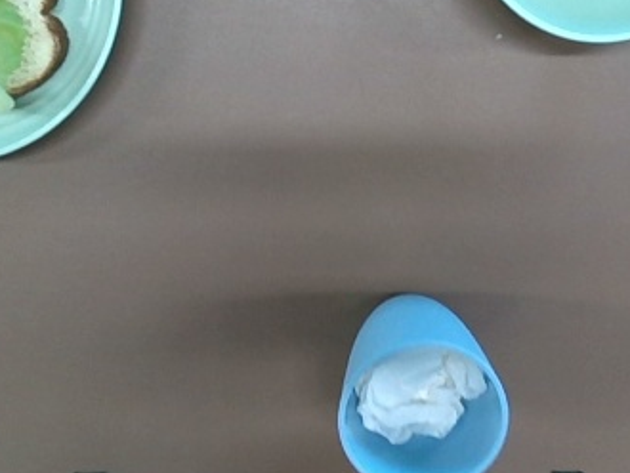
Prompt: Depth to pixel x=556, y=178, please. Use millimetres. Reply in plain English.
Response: Along the camera's viewing axis, pixel x=556, y=178 is 411 mm out.

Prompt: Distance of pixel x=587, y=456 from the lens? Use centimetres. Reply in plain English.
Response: From the lens, pixel x=587, y=456 is about 45.3 cm away.

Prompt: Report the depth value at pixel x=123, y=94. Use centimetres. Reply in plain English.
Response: Pixel x=123, y=94 has a depth from the camera of 41.3 cm.

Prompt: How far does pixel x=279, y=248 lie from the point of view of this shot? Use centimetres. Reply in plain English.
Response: From the viewpoint of this photo, pixel x=279, y=248 is 43.0 cm away.

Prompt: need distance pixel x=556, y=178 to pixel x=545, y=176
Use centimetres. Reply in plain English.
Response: The vector from pixel x=556, y=178 to pixel x=545, y=176 has a length of 0.7 cm.

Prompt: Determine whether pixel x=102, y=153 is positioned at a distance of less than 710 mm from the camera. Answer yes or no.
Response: yes

